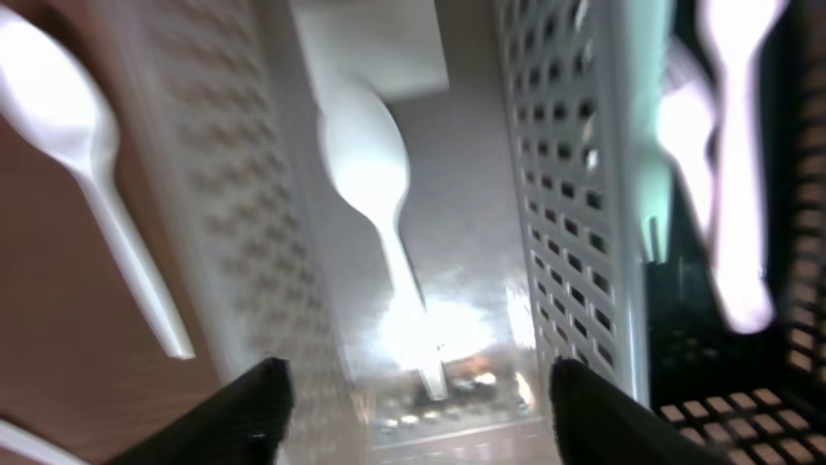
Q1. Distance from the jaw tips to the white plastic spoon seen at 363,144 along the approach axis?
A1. Around 12.2cm forward.

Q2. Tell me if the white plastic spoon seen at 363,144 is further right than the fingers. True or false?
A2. false

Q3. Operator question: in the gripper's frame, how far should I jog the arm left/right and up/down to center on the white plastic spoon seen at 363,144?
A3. It's 2.4cm left and 2.4cm up in the gripper's frame.

